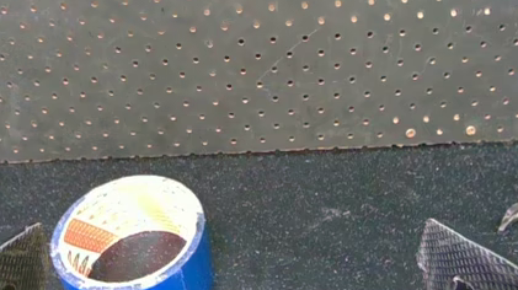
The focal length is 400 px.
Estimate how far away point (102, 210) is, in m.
0.288
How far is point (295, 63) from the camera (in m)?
0.337
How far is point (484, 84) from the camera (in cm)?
33.2
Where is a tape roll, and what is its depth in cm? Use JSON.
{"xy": [131, 254], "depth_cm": 29.5}
